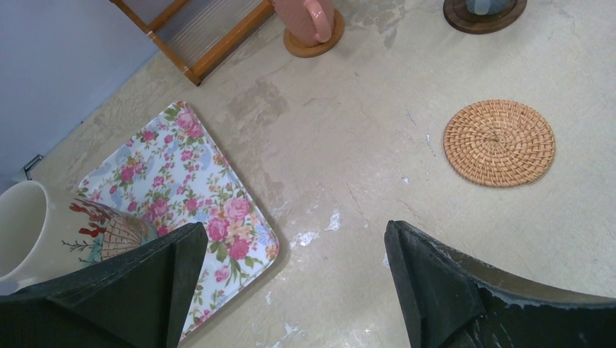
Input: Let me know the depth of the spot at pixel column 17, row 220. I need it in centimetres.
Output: 30.6 cm
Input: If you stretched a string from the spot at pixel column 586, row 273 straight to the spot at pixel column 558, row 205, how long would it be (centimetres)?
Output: 5.9 cm
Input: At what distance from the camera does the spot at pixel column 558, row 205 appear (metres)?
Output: 0.279 m
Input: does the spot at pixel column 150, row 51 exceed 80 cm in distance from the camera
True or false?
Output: false
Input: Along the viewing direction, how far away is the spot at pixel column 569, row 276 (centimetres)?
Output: 25.8 cm
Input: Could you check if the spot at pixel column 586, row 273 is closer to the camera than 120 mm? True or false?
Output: false
